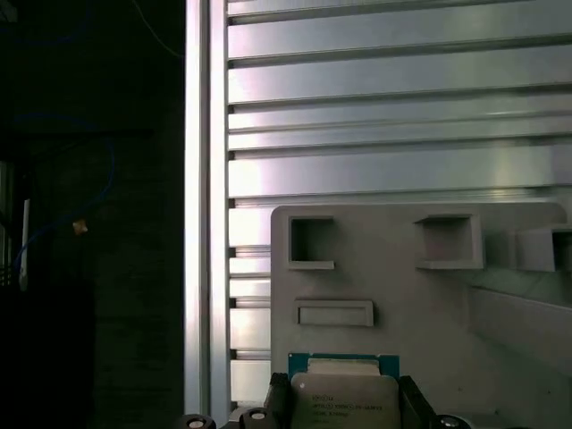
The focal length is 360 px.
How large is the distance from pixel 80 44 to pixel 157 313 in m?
1.05

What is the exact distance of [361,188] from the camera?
0.901ft

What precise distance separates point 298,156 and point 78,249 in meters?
1.24

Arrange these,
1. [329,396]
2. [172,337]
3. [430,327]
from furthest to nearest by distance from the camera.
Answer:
[172,337] → [430,327] → [329,396]

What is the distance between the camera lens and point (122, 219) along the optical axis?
125.3 cm

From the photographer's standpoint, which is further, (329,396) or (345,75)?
(345,75)

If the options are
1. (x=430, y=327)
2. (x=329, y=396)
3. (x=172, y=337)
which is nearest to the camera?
(x=329, y=396)

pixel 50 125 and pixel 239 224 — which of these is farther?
pixel 50 125

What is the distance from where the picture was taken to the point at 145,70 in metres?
1.29

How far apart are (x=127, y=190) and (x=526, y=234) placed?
125.1 centimetres

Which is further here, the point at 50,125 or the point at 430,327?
the point at 50,125

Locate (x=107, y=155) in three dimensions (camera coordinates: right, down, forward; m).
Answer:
(-0.646, -0.234, 1.274)

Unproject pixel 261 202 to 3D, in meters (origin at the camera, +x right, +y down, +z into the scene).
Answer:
(-0.020, -0.014, 0.285)

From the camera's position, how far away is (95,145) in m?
1.28

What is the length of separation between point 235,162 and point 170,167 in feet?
3.45

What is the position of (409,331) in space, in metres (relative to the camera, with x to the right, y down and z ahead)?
(0.094, 0.085, 0.268)

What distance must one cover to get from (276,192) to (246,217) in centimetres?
3.1

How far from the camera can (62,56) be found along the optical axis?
52.20 inches

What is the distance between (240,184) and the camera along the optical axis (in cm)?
28.2

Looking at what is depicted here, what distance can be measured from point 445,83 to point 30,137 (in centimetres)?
150.2

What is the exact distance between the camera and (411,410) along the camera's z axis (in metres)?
0.12

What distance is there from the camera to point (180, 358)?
1.20 m

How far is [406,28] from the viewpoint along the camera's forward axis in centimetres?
28.7
